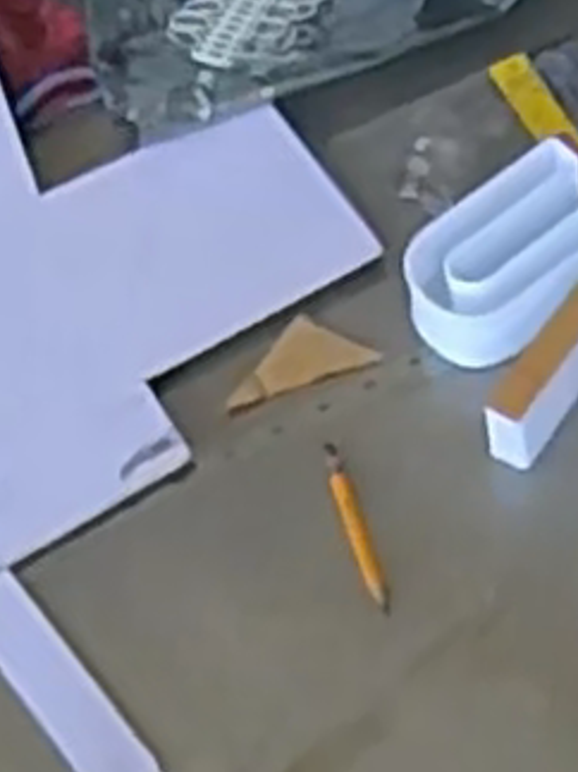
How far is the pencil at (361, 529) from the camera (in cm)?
75.4
